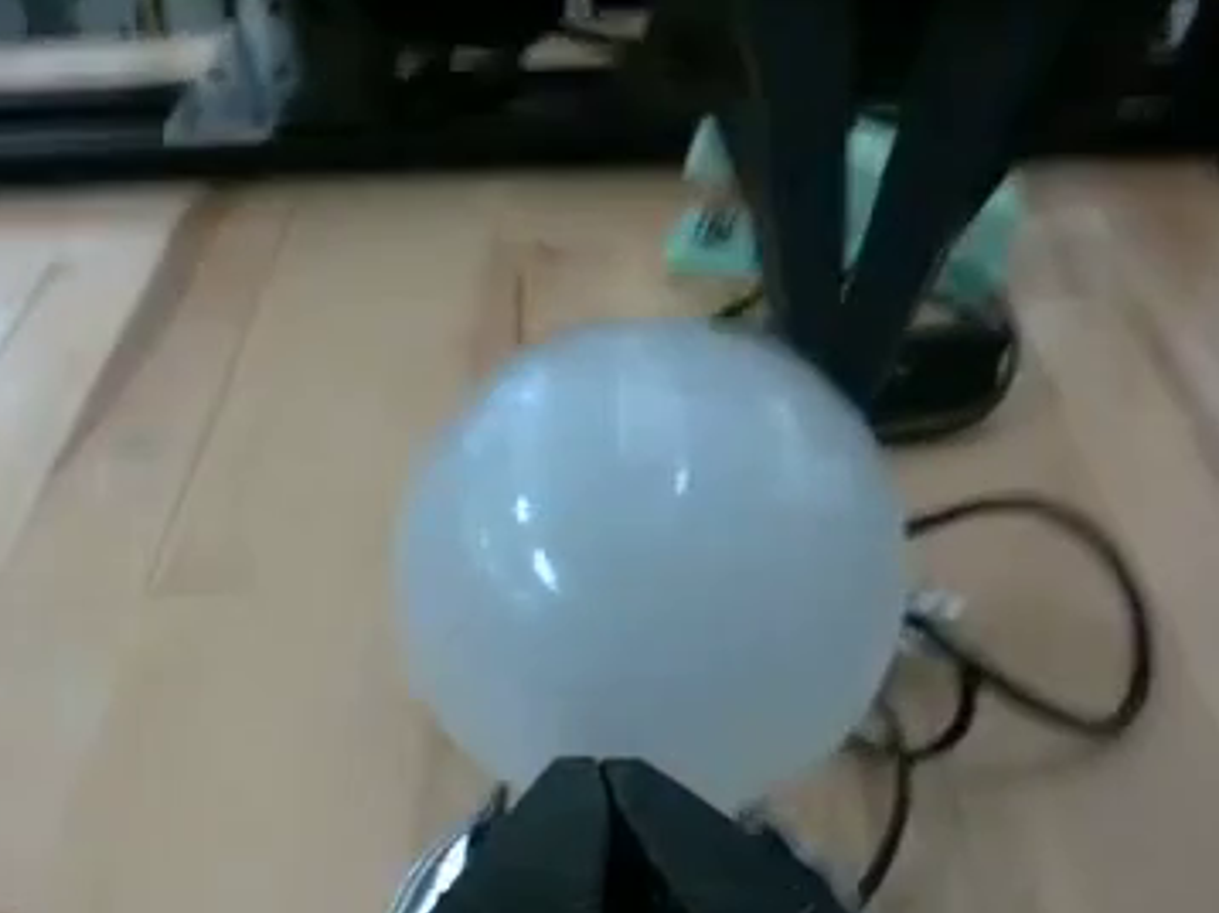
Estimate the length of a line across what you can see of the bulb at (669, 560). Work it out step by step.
True size: about 6.1 cm
Edges: (398, 534), (907, 584)
Apparent size = sqrt((907 - 398)^2 + (584 - 534)^2) = 511 px
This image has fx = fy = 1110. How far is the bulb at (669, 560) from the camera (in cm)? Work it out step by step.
Distance = focal length * true size / apparent size = 1110 * 6.1 / 511 = 13.3 cm
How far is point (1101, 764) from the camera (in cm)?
25.7
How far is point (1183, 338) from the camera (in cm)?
37.0
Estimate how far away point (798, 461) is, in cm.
12.6
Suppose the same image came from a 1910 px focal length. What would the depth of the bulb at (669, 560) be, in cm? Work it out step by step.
Distance = focal length * true size / apparent size = 1910 * 6.1 / 511 = 22.8 cm
